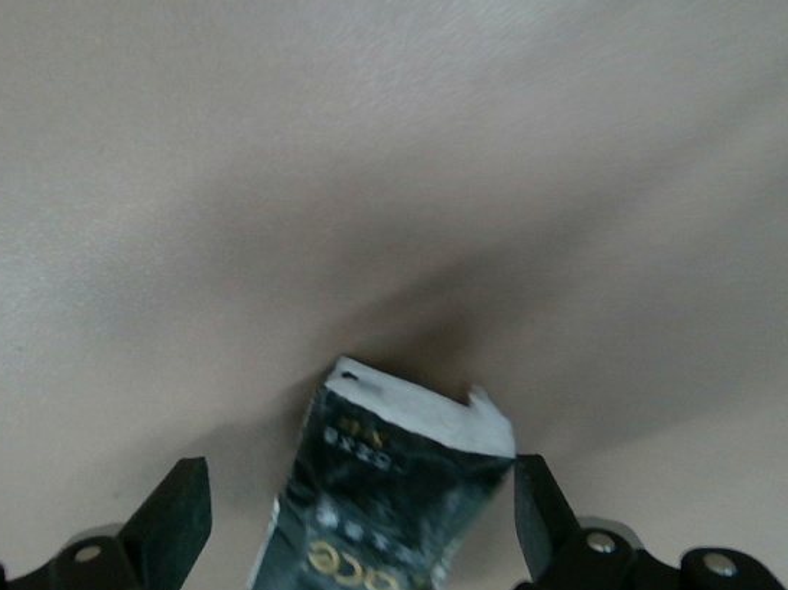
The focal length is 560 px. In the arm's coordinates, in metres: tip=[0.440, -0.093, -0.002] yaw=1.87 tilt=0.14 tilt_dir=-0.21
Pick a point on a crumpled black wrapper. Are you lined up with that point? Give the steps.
Crumpled black wrapper: at (388, 498)
Spot straight below the gripper: (362, 470)
Offset right in the image ≈ 0.009 m
Offset up in the image ≈ 0.005 m (as if seen from straight overhead; perspective puts the point's pixel below the landing spot)
Image right, in the arm's axes = (cos(yaw), sin(yaw)) = (cos(1.87), sin(1.87)) = (-0.295, 0.956)
Image up, in the arm's axes = (-sin(yaw), cos(yaw)) = (-0.956, -0.295)
Move = offset right × image right + offset up × image up = 0.009 × (-0.295, 0.956) + 0.005 × (-0.956, -0.295) = (-0.007, 0.007) m
New position = tip + move = (0.440, -0.093) + (-0.007, 0.007) = (0.433, -0.086) m
Distance to move = √((-0.007)² + 0.007²) = 0.010 m
Lined up (within 0.02 m)? 0.010 < 0.02, so yes
